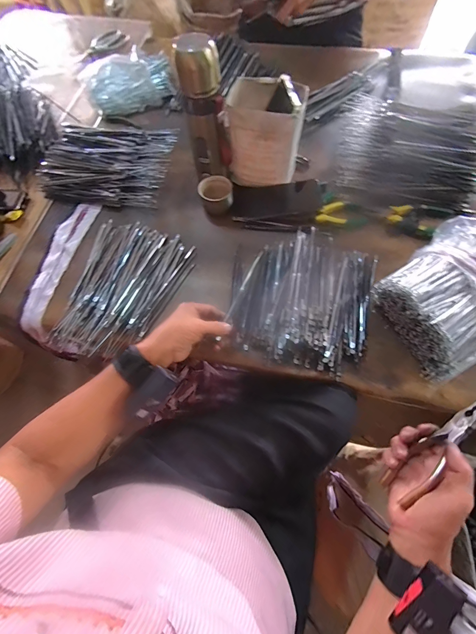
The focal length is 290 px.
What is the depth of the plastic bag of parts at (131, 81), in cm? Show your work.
Edges: (88, 94), (172, 74)
Real size ~ 20.6 cm
Apparent size = sqrt((172 - 88)**2 + (94 - 74)**2) = 86 px
Depth = focal length * real size / apparent size = 290 * 20.6 / 86 = 69.5 cm
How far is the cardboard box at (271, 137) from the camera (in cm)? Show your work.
Edges: (266, 77), (266, 186)
Real size ~ 20.1 cm
Apparent size = 186 - 77 = 109 px
Depth = focal length * real size / apparent size = 290 * 20.1 / 109 = 53.5 cm
